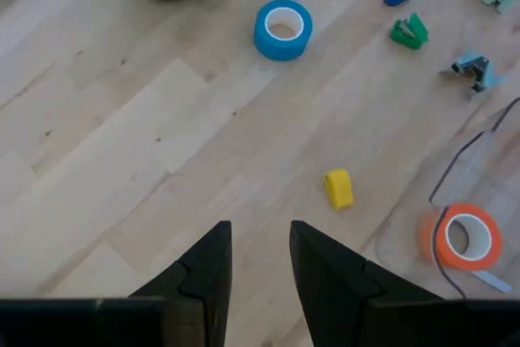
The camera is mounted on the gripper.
**Question:** Which horizontal and vertical shift centers the end effector on the blue tape near 283,30 in cm?
**Answer:** right: 4.9 centimeters, then up: 9.1 centimeters

